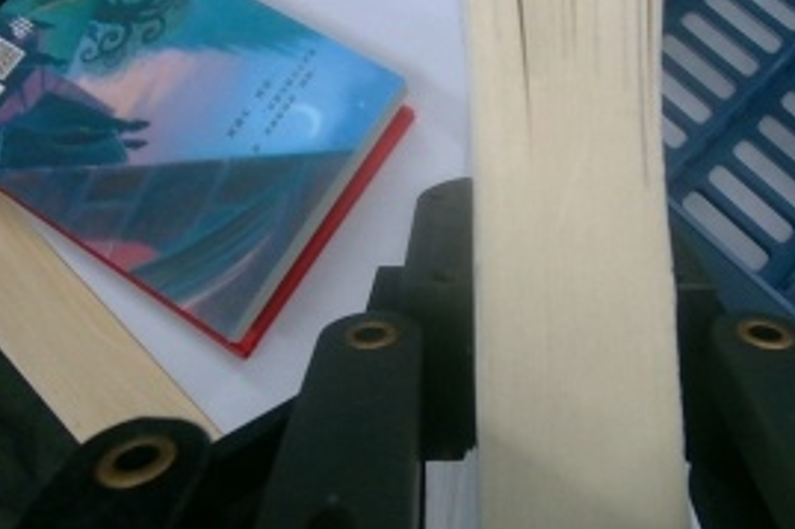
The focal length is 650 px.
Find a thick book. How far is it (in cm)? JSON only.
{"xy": [181, 122], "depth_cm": 35.9}
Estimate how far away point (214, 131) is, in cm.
35.7
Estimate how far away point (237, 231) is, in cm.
33.9
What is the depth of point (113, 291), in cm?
37.8
